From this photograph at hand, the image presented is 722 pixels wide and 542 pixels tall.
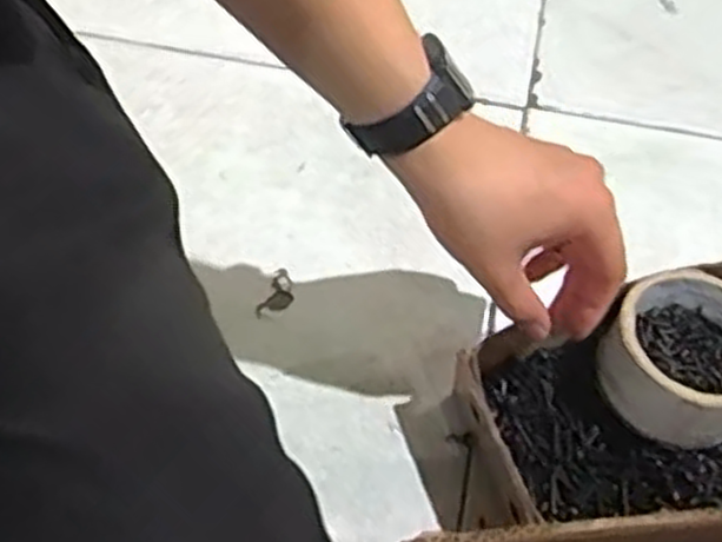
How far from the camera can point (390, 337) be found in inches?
23.12

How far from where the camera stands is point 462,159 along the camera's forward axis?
42.2 centimetres

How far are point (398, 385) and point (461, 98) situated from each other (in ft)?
0.703

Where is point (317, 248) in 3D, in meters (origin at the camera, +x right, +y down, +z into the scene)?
(-0.029, -0.015, 0.620)

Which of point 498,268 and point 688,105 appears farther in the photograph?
point 688,105

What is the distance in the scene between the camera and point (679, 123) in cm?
68.0

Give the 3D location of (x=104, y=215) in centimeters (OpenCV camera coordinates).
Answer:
(-9.8, -2.1, 35.8)

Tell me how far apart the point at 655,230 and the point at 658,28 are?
0.641 ft

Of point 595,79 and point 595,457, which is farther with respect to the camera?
point 595,79

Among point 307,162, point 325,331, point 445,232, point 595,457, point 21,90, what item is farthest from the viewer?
point 307,162

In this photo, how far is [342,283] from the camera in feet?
1.990

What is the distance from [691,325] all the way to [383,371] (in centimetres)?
18.5

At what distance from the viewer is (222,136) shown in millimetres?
666

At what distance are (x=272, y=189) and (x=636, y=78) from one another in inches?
11.24

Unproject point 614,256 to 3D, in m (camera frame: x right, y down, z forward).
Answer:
(0.127, -0.007, 0.469)

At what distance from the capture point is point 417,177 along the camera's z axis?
43.8 cm

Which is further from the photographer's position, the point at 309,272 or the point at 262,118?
the point at 262,118

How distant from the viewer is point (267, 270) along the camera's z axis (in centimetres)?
61.1

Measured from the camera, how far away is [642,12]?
736 mm

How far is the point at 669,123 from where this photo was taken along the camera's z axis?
679 mm

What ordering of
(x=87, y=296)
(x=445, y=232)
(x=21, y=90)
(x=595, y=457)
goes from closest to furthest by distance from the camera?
(x=87, y=296) → (x=21, y=90) → (x=445, y=232) → (x=595, y=457)

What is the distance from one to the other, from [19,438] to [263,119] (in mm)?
441
